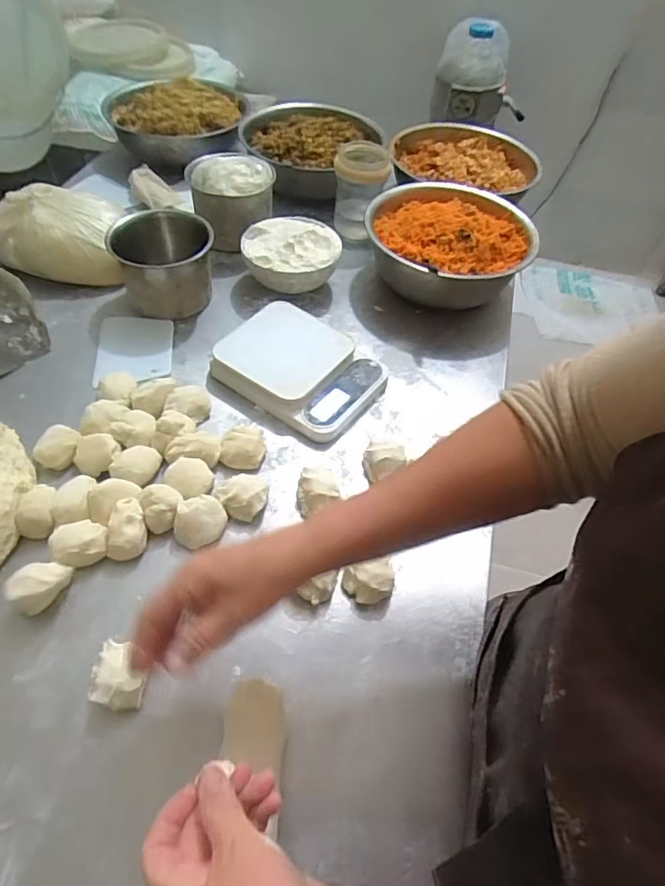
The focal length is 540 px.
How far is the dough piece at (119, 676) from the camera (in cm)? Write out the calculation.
Opposite edges: (117, 642), (117, 711)
Real size ≈ 5.8 cm
Size in pixels = 711 - 642 = 69 px
Distance from the camera = focal length · real size / size in pixels = 540 · 5.8 / 69 = 45.4 cm
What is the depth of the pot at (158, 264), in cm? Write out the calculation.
Opposite edges: (158, 210), (158, 319)
Real size ≈ 15.1 cm
Size in pixels = 319 - 210 = 109 px
Distance from the camera = focal length · real size / size in pixels = 540 · 15.1 / 109 = 74.8 cm
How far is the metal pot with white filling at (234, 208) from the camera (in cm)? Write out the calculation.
Opposite edges: (231, 153), (231, 253)
Real size ≈ 15.3 cm
Size in pixels = 253 - 153 = 100 px
Distance from the camera = focal length · real size / size in pixels = 540 · 15.3 / 100 = 82.6 cm
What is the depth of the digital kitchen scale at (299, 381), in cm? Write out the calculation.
Opposite edges: (235, 328), (365, 412)
Real size ≈ 19.4 cm
Size in pixels = √((365 - 235)² + (412 - 328)²) = 155 px
Distance from the camera = focal length · real size / size in pixels = 540 · 19.4 / 155 = 67.6 cm
